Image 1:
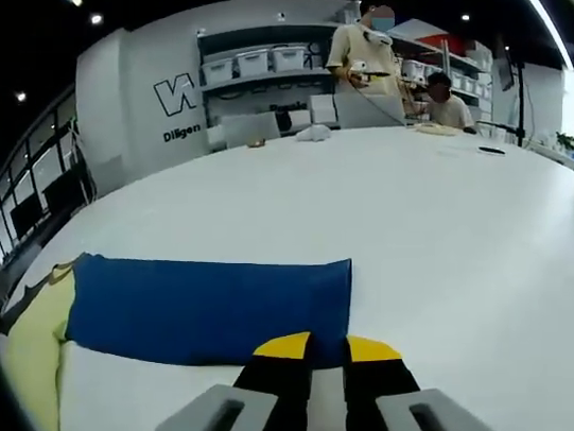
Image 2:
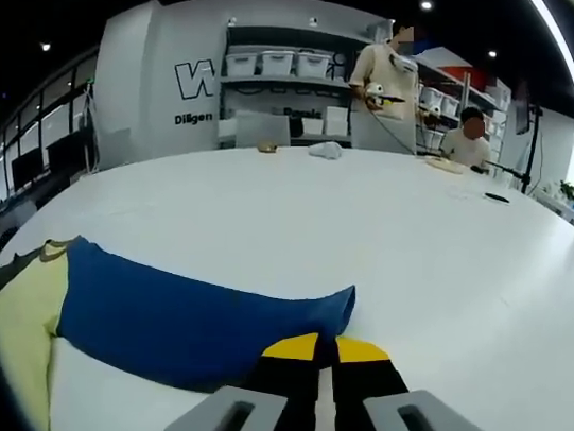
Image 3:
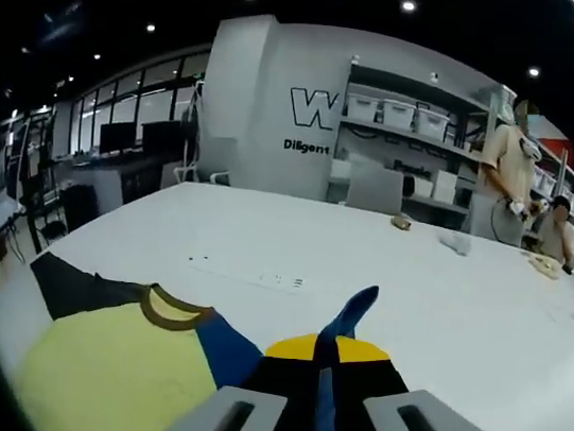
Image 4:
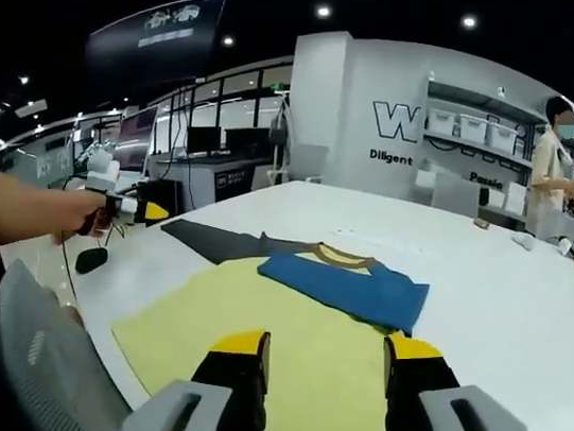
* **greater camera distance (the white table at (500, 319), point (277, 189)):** point (277, 189)
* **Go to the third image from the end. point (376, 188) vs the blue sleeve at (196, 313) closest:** the blue sleeve at (196, 313)
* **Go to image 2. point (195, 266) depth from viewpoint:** 235mm
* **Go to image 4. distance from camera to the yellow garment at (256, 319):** 284mm
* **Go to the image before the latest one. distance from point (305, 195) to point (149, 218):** 2133mm
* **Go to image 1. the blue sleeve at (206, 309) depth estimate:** 156mm
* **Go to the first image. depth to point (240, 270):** 192mm
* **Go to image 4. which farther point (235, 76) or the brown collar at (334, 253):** point (235, 76)
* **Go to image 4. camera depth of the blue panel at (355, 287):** 347mm
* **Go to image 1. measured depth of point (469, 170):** 346mm
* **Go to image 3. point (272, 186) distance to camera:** 2664mm
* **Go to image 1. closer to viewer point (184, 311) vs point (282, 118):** point (184, 311)
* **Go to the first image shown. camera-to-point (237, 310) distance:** 150mm
